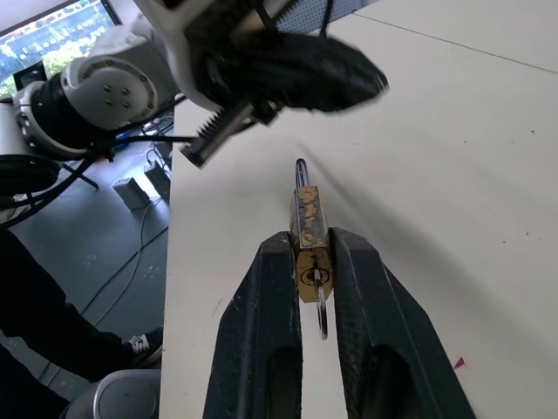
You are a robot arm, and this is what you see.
Q1. If I'm looking through this camera, how far away is point 118,399?
A1. 34.8 centimetres.

Q2. Report the depth value at point 465,136.
A2. 27.9 centimetres.

Q3. What is the distance between the small golden-yellow brass padlock at 309,234 and point 200,56, measured point to point?
A3. 11.3 centimetres.

Q4. Work out how far point 465,136 is from point 118,399.
A4. 41.1 centimetres.

Q5. Give me the range from the camera to the small golden-yellow brass padlock at 309,234.
A5. 9.3 centimetres.

Q6. Compute the depth of point 451,36 in camera coordinates.
A6. 40.6 centimetres.

Q7. In this picture, how far from the camera is point 200,56?
A7. 16.1 centimetres.

